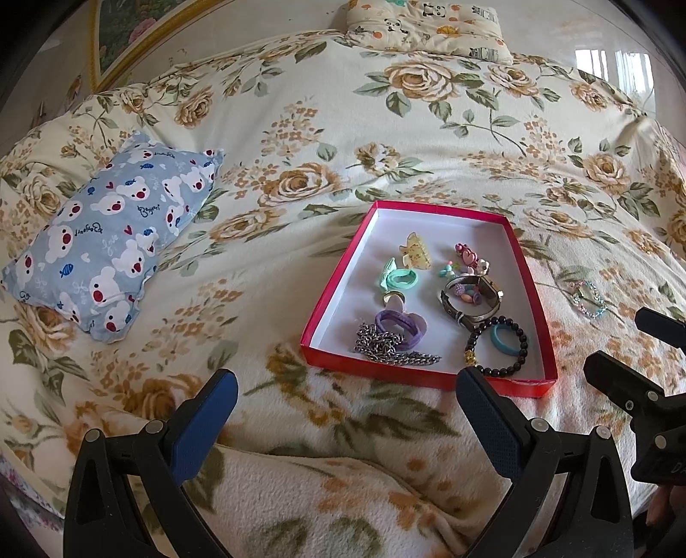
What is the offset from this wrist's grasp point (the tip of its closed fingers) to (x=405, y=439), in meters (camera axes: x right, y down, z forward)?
(0.044, 0.074, 0.042)

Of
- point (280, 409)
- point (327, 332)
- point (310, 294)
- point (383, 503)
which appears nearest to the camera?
point (383, 503)

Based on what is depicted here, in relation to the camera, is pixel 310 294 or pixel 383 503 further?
pixel 310 294

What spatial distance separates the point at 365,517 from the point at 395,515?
1.8 centimetres

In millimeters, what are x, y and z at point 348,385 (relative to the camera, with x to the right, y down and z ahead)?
(1, 75, 209)

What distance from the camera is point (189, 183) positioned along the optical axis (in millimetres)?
512

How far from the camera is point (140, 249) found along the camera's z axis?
37.8cm

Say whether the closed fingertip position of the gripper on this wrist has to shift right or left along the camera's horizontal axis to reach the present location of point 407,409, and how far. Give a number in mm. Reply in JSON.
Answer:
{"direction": "right", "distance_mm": 47}

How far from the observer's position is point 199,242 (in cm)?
49.5

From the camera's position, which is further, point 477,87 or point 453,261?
point 477,87

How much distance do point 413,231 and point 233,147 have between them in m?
0.52

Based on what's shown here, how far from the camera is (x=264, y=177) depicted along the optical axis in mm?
554

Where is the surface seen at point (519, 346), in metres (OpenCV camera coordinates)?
(0.158, 0.048, 0.202)

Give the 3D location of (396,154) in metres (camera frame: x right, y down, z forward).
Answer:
(0.109, -0.313, 0.526)

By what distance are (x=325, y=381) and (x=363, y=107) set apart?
57.1 cm

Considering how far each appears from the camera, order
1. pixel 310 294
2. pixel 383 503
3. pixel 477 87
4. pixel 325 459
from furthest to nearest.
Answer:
pixel 477 87 > pixel 310 294 > pixel 325 459 > pixel 383 503

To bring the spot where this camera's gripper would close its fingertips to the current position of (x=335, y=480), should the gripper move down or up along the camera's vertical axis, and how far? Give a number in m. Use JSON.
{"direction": "down", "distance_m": 0.082}

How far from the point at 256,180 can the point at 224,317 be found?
39.4cm

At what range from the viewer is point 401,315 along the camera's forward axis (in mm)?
232

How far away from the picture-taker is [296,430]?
0.20 metres

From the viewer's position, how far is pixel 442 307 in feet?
0.84

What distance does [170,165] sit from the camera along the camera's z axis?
1.517ft

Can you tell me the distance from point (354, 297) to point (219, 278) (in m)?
0.23

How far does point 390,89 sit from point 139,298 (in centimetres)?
68.3

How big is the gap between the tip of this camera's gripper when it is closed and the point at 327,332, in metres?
0.12

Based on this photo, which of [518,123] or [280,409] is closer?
[280,409]

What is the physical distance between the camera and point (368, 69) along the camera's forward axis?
445 millimetres
